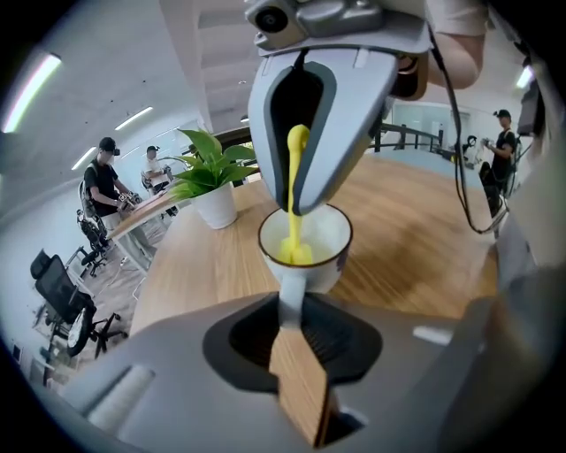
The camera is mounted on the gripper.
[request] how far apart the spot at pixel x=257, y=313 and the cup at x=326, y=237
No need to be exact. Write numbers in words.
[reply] four inches
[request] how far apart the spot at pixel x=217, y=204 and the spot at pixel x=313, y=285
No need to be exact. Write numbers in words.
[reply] eleven inches
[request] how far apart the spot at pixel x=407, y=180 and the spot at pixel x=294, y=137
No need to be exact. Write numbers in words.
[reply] twenty-three inches
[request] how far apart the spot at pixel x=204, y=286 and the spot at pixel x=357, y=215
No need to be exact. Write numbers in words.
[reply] thirteen inches
